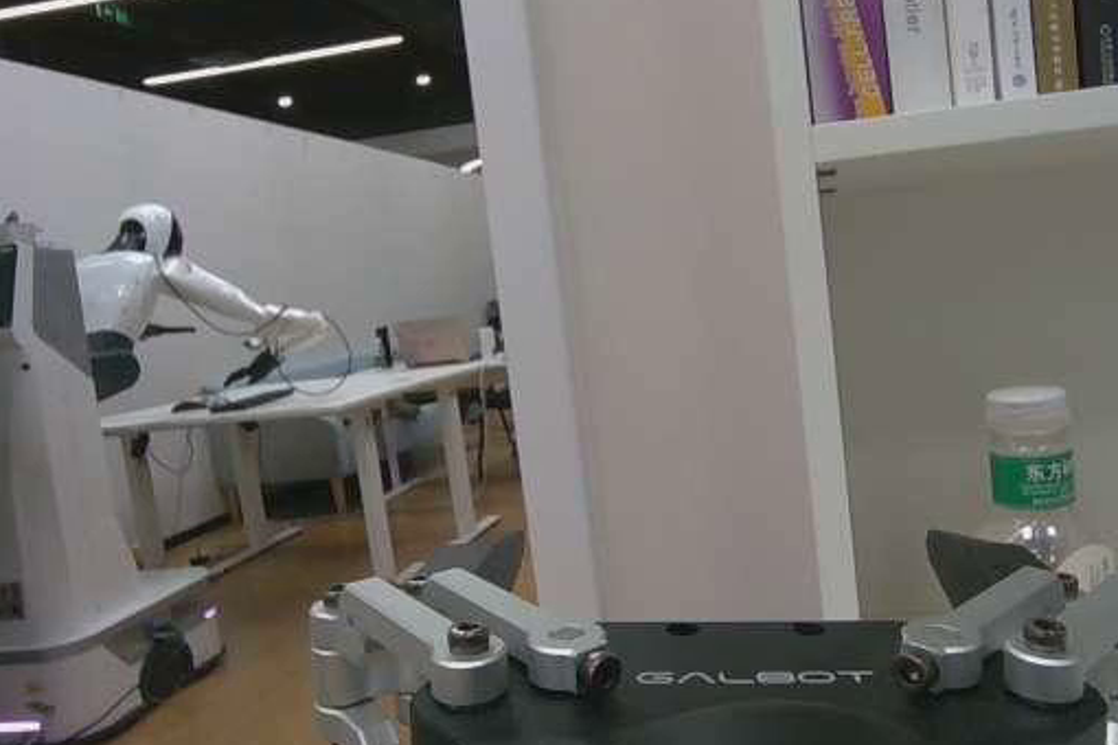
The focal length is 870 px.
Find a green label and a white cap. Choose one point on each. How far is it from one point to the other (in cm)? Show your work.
Green label: at (1022, 480), depth: about 42.8 cm
White cap: at (1027, 408), depth: about 42.6 cm
Gap in the image plane: about 3.6 cm
Depth gap = 42.8 - 42.6 = 0.2 cm
Distance = sqrt(gap in the image plane^2 + depth gap^2) = sqrt(3.6^2 + 0.2^2) = 3.6 cm
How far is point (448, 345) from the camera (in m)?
4.33
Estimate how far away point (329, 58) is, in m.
6.81
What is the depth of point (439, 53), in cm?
666.6
